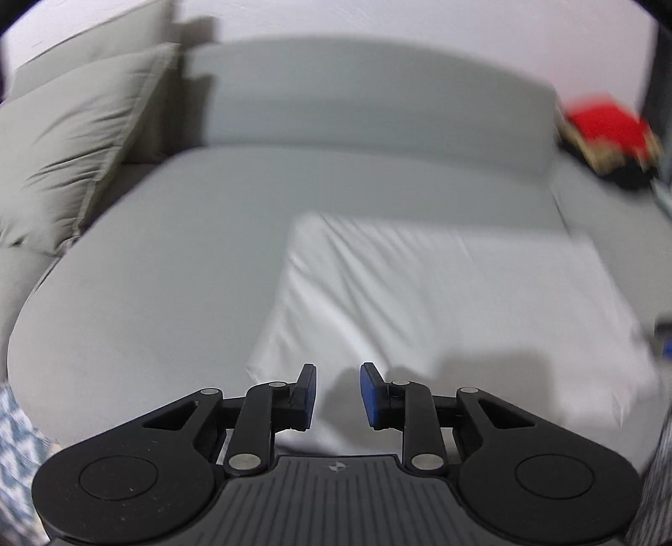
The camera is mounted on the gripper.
Who's farther from the camera here, the surface at (161, 395) or the surface at (210, 484)?
The surface at (161, 395)

The surface at (307, 190) and the surface at (546, 379): which of them is farther from the lens?
The surface at (307, 190)

Tell me the distance from the viewpoint to the surface at (158, 120).
Approximately 0.524 m

From where the camera sits, does the surface at (338, 251) lie nearer than the surface at (121, 164)? Reply YES or NO.
YES

Find the real distance, not the image one, between the surface at (210, 484) and the surface at (546, 379).
Approximately 0.256 m

